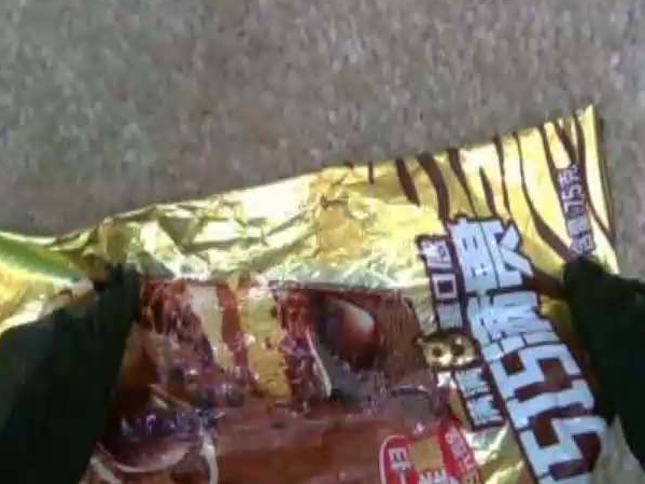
**What is the true 3D distance from the gold-yellow wrapper @ <312, 408> to the surface at <528, 340>?**
Around 4.9 cm

**camera to the surface at <24, 205> distance pls**
Around 11.1 cm

**What's the range from the camera to the gold-yellow wrapper @ <312, 408>?**
Around 10.7 cm

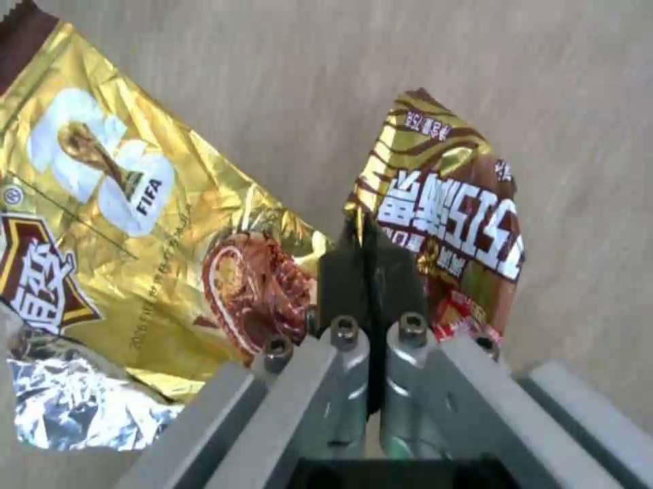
**What is the true 3D distance from the surface at <579, 164> to the surface at <303, 210>?**
Around 18.9 cm

**camera to the surface at <303, 210> distance pls**
Around 20.3 cm

**What's the range from the camera to the surface at <525, 37>?**
Around 24.3 cm

